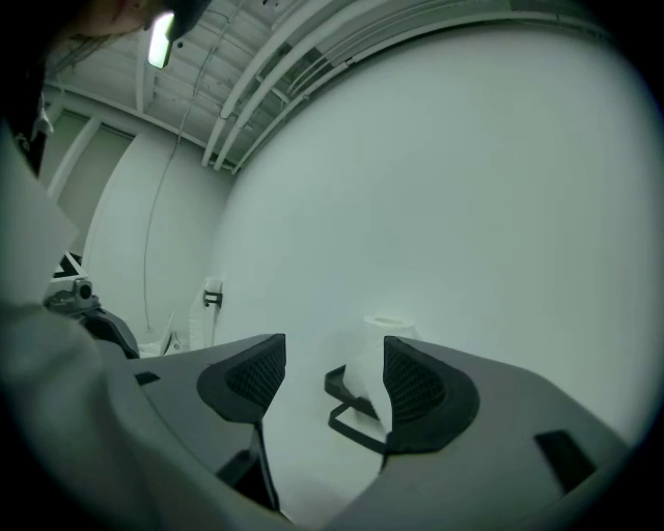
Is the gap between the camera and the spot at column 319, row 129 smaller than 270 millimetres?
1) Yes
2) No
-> 2) No
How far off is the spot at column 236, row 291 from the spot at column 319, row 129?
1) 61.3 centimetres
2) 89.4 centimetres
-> 2) 89.4 centimetres
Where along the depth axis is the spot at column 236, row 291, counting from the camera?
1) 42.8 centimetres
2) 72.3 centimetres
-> 2) 72.3 centimetres
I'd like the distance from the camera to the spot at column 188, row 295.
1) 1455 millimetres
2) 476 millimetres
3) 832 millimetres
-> 1) 1455 millimetres
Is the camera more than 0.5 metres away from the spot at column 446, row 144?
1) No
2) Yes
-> 1) No
